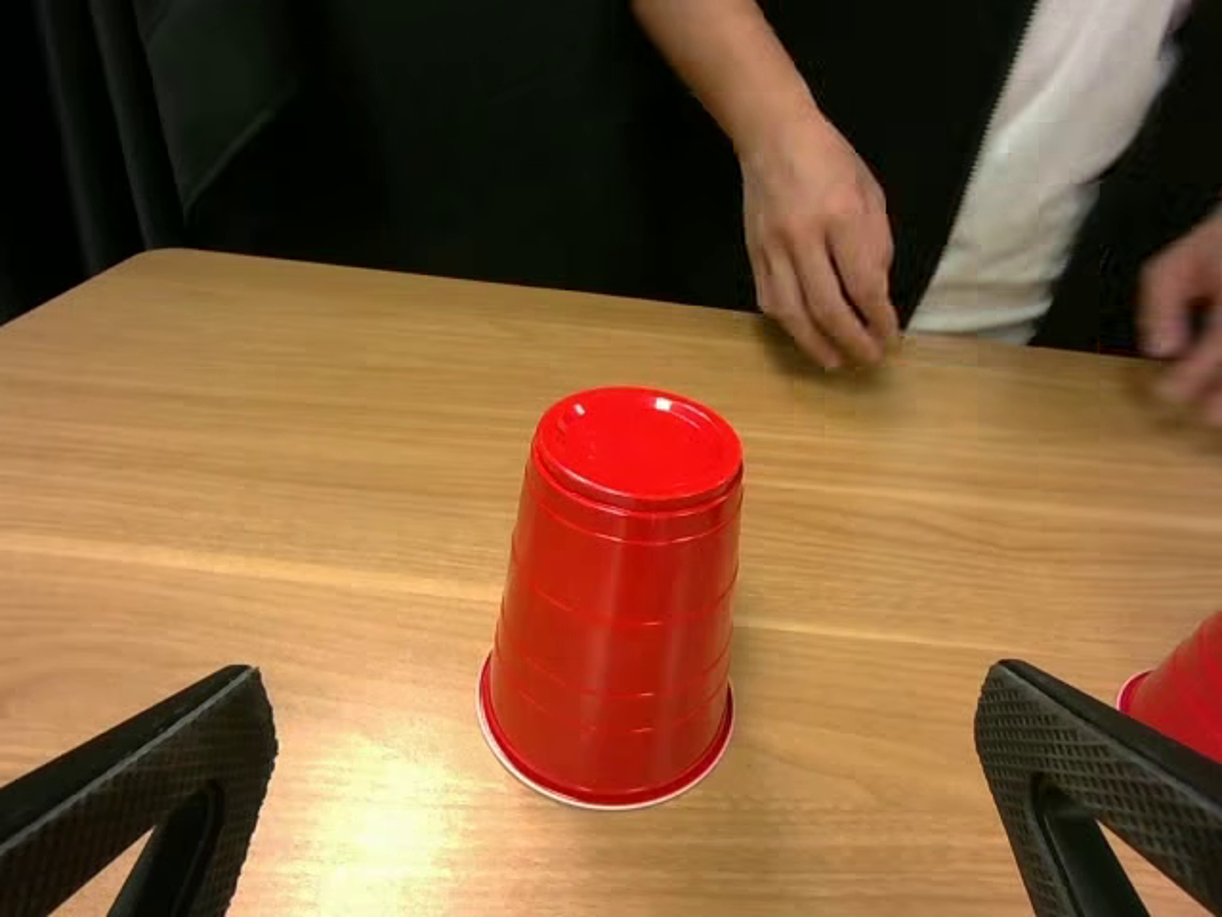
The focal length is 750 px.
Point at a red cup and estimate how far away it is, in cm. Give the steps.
Position in the image: (604, 682)
Opposite edges: (601, 807), (619, 389)
Apparent size = sqrt((619 - 601)^2 + (807 - 389)^2) = 418 px
Physical size ≈ 13.5 cm
Distance from the camera = focal length * physical size / apparent size = 750 * 13.5 / 418 = 24.2 cm
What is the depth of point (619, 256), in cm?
64.9
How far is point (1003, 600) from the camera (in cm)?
34.7
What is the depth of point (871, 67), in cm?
54.8
